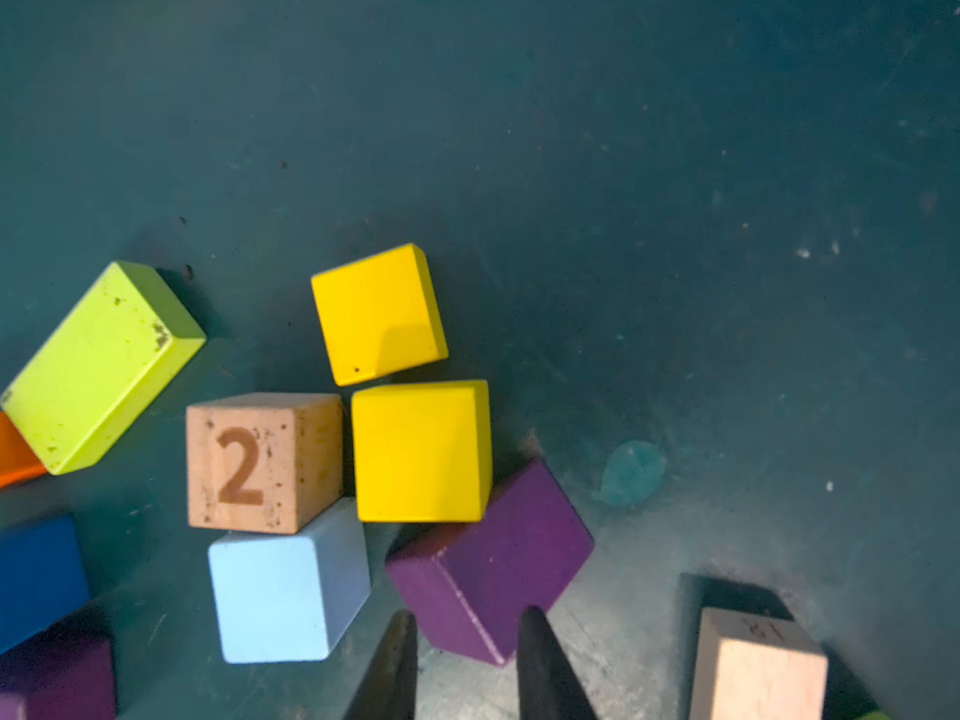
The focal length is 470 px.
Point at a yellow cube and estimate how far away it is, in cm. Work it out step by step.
Pixel: (376, 296)
Edge pixels: (322, 328), (435, 301)
Size in the image = √((435 − 322)² + (328 − 301)²) = 116 px
Real size ≈ 3.1 cm
Depth = focal length × real size / size in the image = 470 × 3.1 / 116 = 12.6 cm
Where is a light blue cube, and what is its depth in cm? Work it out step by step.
Pixel: (287, 583)
Edge pixels: (215, 597), (369, 573)
Size in the image = √((369 − 215)² + (597 − 573)²) = 156 px
Real size ≈ 4.0 cm
Depth = focal length × real size / size in the image = 470 × 4.0 / 156 = 12.1 cm
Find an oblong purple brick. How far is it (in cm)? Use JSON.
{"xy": [28, 710], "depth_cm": 13.5}
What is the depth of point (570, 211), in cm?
13.0
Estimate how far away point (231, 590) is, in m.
0.118
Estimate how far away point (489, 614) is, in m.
0.110
